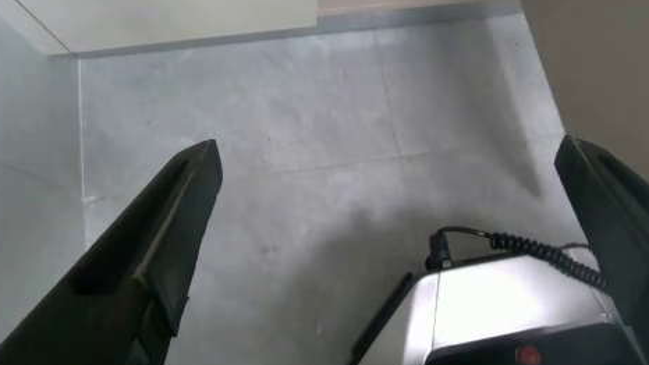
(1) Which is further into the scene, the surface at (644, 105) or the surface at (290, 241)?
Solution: the surface at (290, 241)
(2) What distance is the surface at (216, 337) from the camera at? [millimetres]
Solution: 752 mm
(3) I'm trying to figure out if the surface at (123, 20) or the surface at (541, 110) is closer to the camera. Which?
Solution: the surface at (123, 20)
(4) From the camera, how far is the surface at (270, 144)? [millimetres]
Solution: 843 mm
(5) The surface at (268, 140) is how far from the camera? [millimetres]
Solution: 845 mm
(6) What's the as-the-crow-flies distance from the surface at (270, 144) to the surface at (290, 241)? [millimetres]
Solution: 182 mm
